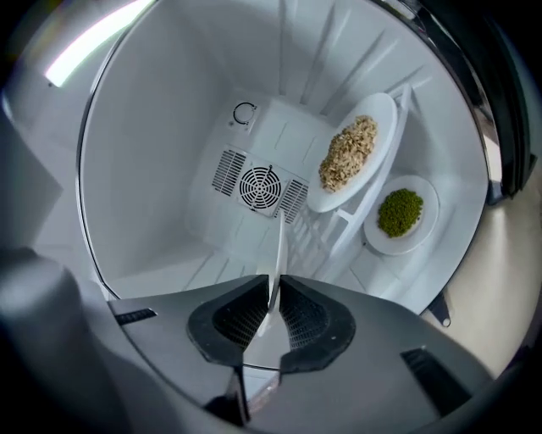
Of the two, pixel (192, 281) and pixel (218, 241), which one is farther back? Use a full sentence.
Answer:
Between pixel (218, 241) and pixel (192, 281), the one that lies farther from the camera is pixel (218, 241).
Where in the image can you see any shelved food plate?
Answer:
(351, 161)
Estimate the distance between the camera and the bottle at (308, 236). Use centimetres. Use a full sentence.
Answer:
I don't see a bottle.
